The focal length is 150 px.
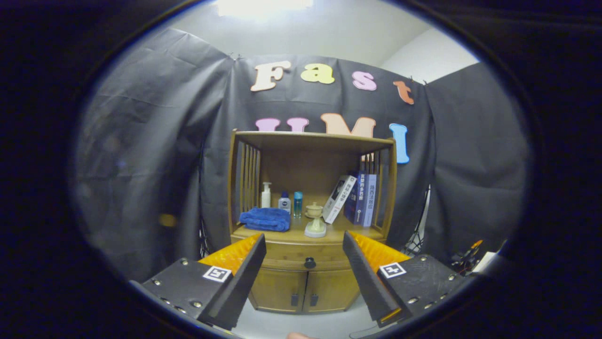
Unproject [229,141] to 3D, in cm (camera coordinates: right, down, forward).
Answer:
(-45.8, -23.9, 84.7)

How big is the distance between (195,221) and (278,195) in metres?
0.56

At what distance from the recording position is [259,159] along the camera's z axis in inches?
30.57

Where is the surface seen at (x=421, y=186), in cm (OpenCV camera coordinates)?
(86.0, 8.6, 89.1)

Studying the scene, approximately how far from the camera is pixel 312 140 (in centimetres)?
53.6

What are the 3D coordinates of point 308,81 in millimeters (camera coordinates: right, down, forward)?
(30, -754, 879)

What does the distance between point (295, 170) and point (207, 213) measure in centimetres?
62.8

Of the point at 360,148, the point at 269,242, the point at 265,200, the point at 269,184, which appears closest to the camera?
the point at 269,242

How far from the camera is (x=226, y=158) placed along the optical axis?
838 millimetres

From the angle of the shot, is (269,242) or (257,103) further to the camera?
(257,103)

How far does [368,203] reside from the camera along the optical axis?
59.3 centimetres

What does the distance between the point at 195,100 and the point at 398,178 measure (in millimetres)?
1393

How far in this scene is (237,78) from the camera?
83.5 cm

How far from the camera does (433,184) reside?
89.7 cm

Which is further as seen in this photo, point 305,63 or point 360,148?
point 305,63

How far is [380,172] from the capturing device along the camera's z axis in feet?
1.88

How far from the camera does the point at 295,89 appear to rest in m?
0.88

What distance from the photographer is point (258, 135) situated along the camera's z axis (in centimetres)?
49.0

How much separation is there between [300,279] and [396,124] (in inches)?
45.95

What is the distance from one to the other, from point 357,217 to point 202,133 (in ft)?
3.30

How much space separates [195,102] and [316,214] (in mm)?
1001

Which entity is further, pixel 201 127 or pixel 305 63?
pixel 305 63

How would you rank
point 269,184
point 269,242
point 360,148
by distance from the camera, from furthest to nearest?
point 269,184
point 360,148
point 269,242
